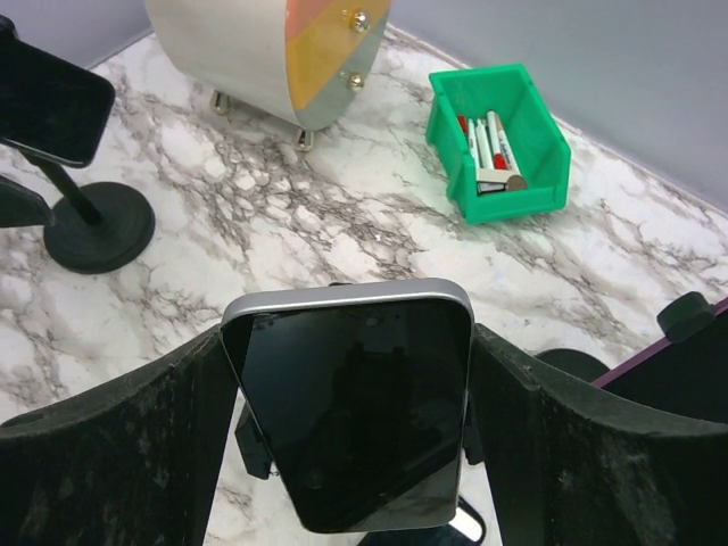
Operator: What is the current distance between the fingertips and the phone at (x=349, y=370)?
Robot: Estimated at 1.4 centimetres.
